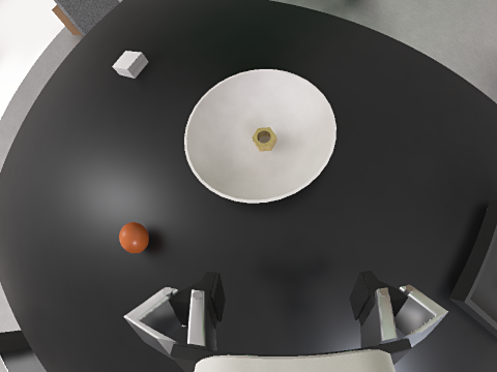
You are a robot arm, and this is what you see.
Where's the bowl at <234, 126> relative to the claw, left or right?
My answer: left.
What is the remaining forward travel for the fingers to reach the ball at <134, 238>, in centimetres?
10.0 centimetres along the approach axis.
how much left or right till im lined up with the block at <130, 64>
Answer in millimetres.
273 millimetres to the left, roughly.
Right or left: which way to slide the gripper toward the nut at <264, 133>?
It's left for the nut at <264, 133>.
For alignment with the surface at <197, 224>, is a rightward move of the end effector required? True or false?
False
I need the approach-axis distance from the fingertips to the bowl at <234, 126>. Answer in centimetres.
Approx. 21.7 centimetres.
